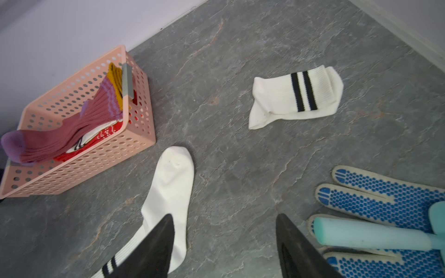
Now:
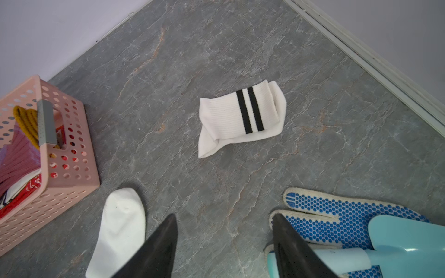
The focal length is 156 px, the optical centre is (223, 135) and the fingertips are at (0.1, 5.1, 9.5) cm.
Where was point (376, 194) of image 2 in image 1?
[439, 183]
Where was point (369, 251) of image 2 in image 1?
[430, 235]
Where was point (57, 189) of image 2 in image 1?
[131, 133]
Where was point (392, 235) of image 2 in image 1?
out of view
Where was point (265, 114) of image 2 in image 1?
[320, 95]
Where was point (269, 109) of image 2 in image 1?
[325, 90]
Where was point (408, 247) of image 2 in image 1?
out of view
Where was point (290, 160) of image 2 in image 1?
[341, 141]
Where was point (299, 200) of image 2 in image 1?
[350, 177]
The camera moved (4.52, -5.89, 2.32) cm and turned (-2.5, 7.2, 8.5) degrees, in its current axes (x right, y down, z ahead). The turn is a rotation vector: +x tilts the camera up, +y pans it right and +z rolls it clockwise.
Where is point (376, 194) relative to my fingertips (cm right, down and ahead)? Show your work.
Match in image 1: (439, 183)
Lens distortion: small
With the camera's turn undone = (439, 183) rotated by (2.5, -7.2, -8.5) degrees = (392, 143)
Parallax in y = 143 - 194 = -51 px
Pixels from centre = 143 - 135 = 8 px
Depth = (focal length × move down - pixels from centre × move ahead) / parallax = (156 × (-5.89) - 8 × 2.32) / (-51) = (-918.84 - 18.56) / (-51) = -937.4 / (-51) = 18.4 cm
Right of the camera ≈ 18.1 cm
Down from the camera ≈ 6.6 cm
From the fingertips = (right, down, depth) - fingertips = (18.1, 6.6, 18.4) - (0.1, 5.1, 9.5) = (18.0, 1.5, 8.9) cm
Between the fingers? no
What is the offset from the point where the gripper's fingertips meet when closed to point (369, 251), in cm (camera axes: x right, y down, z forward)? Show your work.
Match in image 1: (430, 235)
Lens distortion: small
With the camera's turn undone = (430, 235) rotated by (2.5, -7.2, -8.5) degrees = (390, 188)
Parallax in y = 188 - 251 = -63 px
Pixels from centre = 188 - 135 = 53 px
Depth = (focal length × move down - pixels from centre × move ahead) / parallax = (156 × (-5.89) - 53 × 2.32) / (-63) = (-918.84 - 122.96) / (-63) = -1041.8 / (-63) = 16.5 cm
Right of the camera ≈ 15.5 cm
Down from the camera ≈ 11.5 cm
From the fingertips = (right, down, depth) - fingertips = (15.5, 11.5, 16.5) - (0.1, 5.1, 9.5) = (15.4, 6.4, 7.0) cm
Between the fingers? no
